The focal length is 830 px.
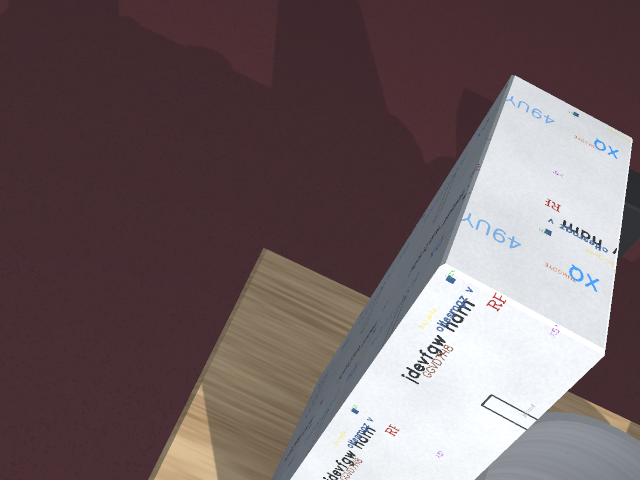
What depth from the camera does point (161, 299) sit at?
1514mm

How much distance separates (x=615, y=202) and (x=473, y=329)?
58 millimetres

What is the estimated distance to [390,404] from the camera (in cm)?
20.6

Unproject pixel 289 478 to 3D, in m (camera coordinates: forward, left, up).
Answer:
(0.247, 0.009, -0.071)

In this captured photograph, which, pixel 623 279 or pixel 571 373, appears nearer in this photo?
pixel 571 373

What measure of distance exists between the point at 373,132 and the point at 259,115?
0.299 m

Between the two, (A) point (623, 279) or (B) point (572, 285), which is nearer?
(B) point (572, 285)

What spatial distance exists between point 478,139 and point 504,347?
0.072 m

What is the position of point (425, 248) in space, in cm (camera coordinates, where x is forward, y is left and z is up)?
(21.7, -2.8, -0.2)

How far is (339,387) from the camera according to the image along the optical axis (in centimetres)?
24.5

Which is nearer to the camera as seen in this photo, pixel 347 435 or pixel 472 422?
pixel 472 422

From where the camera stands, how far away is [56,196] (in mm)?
1588

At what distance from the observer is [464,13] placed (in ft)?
8.694

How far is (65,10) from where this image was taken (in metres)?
1.968

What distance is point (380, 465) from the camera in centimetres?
22.3

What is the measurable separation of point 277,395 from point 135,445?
1.043m

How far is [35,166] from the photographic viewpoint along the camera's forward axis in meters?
1.619
